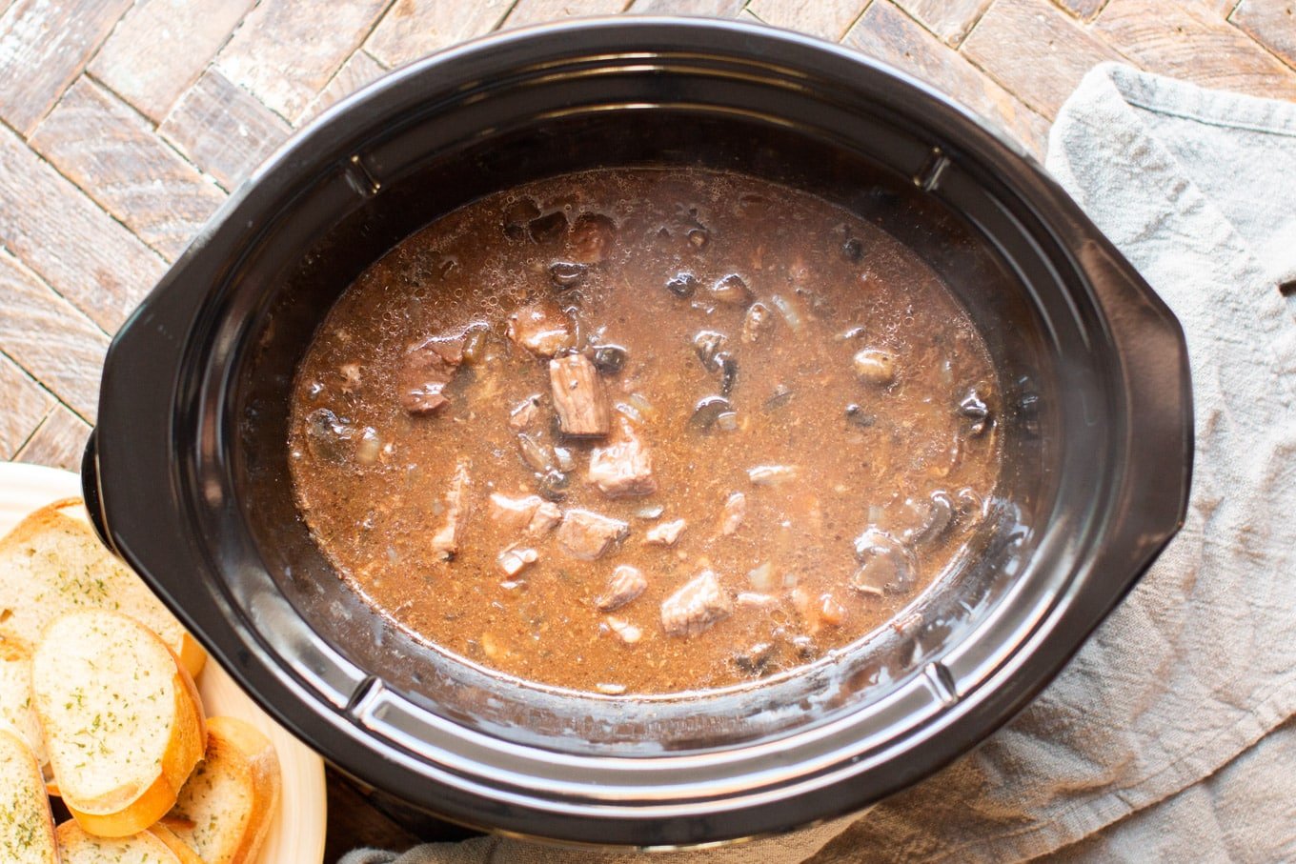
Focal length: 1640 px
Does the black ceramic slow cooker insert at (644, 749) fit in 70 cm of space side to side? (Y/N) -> Y
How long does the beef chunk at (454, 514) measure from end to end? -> 3.7 cm
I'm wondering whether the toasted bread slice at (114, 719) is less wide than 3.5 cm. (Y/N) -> N
